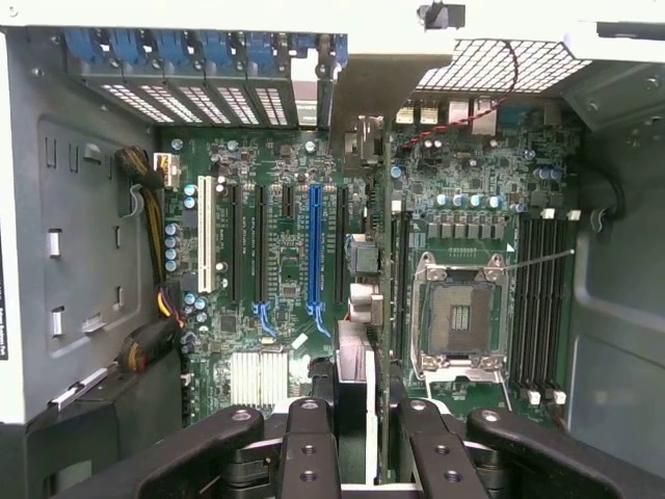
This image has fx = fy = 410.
Input: Which is further off, the card located at column 355, row 381 or the spot at column 435, row 463? Return JSON.
Output: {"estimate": "card located at column 355, row 381"}
Input: Which is further off, the spot at column 57, row 167 or the spot at column 274, row 386? Return JSON.
Output: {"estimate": "spot at column 274, row 386"}
Input: Which is further off, the spot at column 174, row 63 or the spot at column 627, row 396? Return JSON.
Output: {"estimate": "spot at column 627, row 396"}
